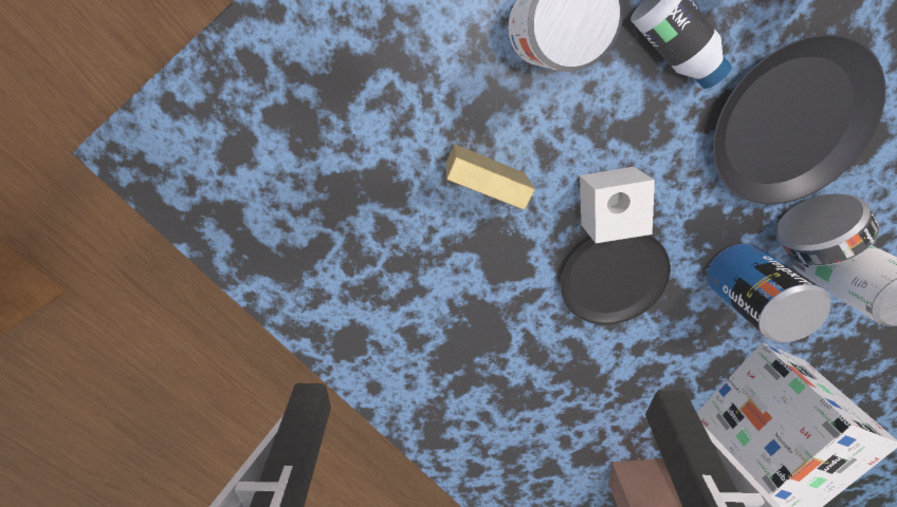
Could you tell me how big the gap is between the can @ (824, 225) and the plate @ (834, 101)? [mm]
10

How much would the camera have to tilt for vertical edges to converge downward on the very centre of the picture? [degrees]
26

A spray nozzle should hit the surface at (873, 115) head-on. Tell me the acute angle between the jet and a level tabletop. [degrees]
54

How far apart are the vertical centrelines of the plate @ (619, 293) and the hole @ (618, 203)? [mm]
123

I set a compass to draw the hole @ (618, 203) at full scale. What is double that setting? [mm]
24

